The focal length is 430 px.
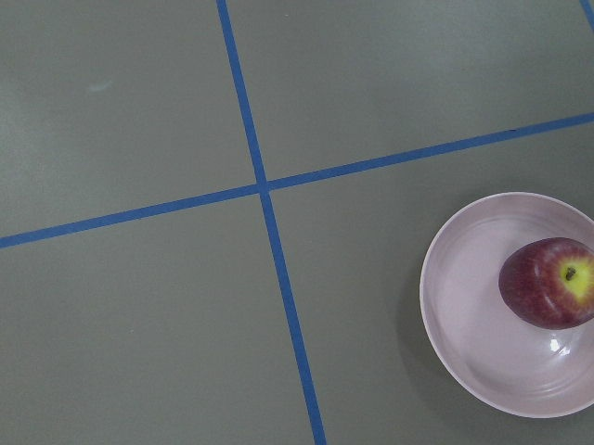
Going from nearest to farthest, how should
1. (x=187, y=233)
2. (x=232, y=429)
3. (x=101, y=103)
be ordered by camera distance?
(x=232, y=429) → (x=187, y=233) → (x=101, y=103)

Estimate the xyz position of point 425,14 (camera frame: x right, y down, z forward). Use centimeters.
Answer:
(14.2, -23.2, 47.4)

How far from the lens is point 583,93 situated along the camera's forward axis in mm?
457

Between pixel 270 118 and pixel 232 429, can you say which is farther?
pixel 270 118

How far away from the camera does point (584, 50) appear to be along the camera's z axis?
468 millimetres

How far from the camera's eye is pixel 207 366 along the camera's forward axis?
38.7 cm

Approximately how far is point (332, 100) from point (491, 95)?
0.552ft

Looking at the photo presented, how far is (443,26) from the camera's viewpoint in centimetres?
47.1

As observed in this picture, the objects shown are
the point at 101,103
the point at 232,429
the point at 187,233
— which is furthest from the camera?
the point at 101,103

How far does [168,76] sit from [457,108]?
0.303 metres

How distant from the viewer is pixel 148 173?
1.394 feet

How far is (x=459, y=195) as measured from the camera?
0.429m

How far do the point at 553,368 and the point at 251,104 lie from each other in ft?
1.251

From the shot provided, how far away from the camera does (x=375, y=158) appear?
1.428 ft

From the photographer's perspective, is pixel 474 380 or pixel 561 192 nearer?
pixel 474 380

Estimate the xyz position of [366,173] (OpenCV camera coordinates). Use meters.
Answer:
(0.069, -0.051, 0.432)

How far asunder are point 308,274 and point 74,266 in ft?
0.720

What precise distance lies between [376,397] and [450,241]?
15.8 cm

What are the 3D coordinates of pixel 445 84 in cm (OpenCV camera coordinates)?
(15.6, -14.8, 45.5)

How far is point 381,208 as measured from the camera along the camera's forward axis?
42.4 centimetres

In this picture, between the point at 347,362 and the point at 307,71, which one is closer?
the point at 347,362

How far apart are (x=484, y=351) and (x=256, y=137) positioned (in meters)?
0.297

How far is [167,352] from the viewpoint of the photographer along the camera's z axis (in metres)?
0.389
